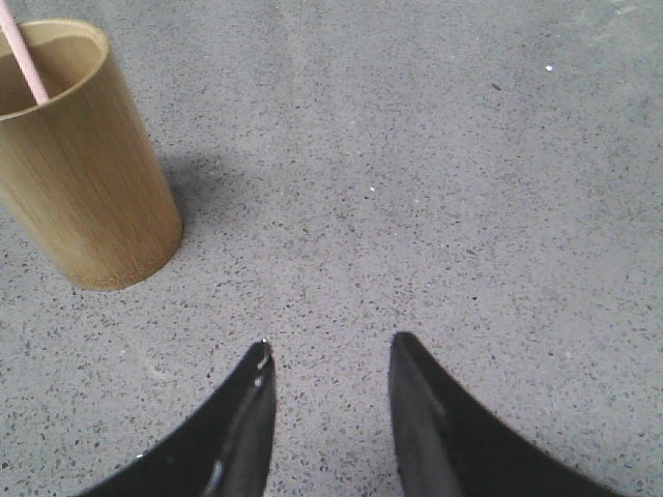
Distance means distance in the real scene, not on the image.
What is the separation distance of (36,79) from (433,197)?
24.1cm

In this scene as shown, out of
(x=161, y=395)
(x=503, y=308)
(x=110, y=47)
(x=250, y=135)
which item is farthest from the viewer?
(x=250, y=135)

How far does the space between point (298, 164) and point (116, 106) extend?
0.152 m

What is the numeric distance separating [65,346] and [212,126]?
196 mm

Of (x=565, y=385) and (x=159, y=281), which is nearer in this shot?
(x=565, y=385)

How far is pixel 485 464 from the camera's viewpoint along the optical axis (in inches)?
2.59

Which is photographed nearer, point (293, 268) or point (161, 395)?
point (161, 395)

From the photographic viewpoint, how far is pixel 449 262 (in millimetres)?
312

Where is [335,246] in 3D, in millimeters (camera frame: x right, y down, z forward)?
(4, 7, 323)

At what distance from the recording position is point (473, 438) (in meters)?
0.072

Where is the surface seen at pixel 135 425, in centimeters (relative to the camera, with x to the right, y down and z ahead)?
(-9.6, 9.4, 25.7)

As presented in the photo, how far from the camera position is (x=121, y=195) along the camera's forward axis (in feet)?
0.867

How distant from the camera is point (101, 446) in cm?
25.1

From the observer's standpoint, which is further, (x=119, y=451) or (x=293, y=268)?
(x=293, y=268)

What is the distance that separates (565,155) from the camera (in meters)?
0.367

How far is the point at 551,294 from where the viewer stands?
29.5 cm

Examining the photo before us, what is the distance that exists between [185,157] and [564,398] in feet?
0.956

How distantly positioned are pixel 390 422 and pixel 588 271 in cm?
15.1

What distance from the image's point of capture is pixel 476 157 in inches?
14.55

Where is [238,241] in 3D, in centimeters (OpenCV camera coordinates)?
(-5.8, 0.3, 32.8)

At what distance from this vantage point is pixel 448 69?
43.9 centimetres

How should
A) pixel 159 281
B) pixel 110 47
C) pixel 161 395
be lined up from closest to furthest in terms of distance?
pixel 110 47
pixel 161 395
pixel 159 281

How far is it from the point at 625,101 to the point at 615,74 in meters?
0.038
